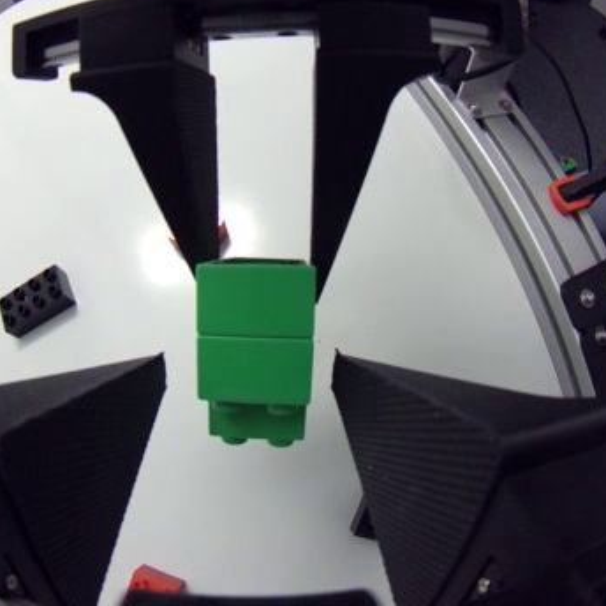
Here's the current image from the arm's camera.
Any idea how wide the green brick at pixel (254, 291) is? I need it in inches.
0.7 in
